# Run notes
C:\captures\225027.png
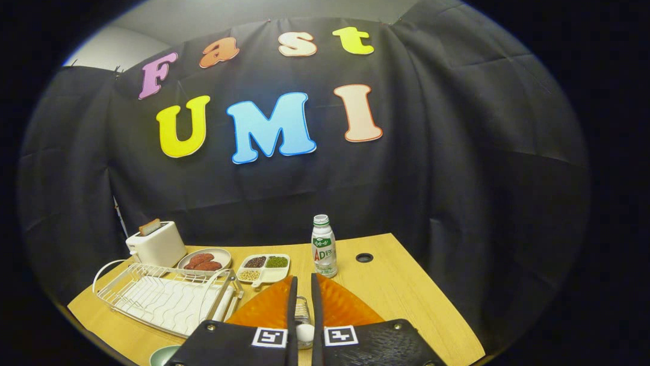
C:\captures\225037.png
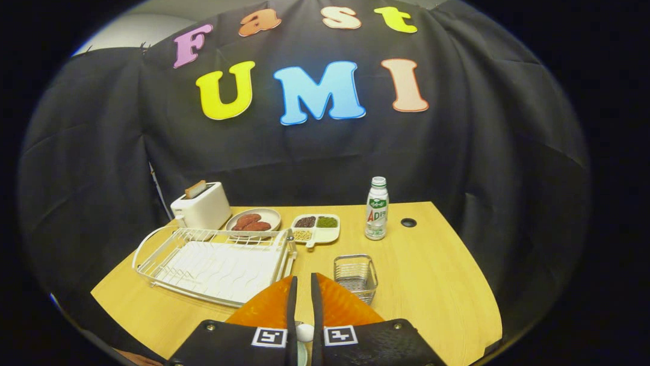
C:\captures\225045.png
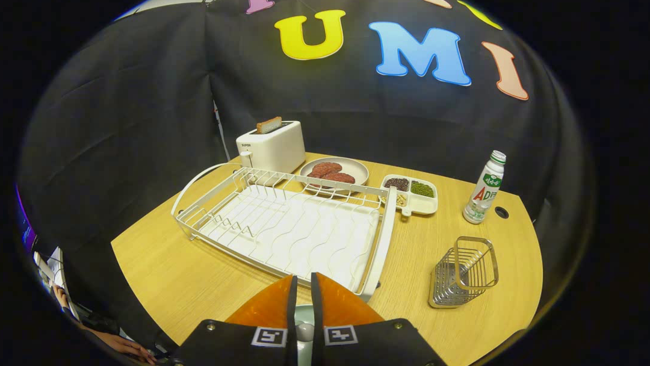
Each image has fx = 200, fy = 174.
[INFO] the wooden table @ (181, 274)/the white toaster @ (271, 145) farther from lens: The white toaster
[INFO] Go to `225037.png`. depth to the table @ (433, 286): 32 cm
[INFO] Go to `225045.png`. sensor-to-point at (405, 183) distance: 52 cm
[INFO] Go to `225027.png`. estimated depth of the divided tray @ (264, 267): 51 cm
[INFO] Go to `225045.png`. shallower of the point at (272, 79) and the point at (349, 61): The point at (349, 61)
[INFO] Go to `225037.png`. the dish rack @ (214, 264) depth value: 43 cm
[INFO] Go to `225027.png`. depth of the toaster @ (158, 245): 44 cm
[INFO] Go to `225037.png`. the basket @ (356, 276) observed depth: 37 cm
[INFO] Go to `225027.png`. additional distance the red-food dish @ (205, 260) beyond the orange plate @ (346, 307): 46 cm
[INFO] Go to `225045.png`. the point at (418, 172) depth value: 62 cm
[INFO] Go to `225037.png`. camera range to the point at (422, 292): 31 cm
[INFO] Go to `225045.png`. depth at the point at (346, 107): 70 cm
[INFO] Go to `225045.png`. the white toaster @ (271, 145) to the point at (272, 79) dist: 47 cm
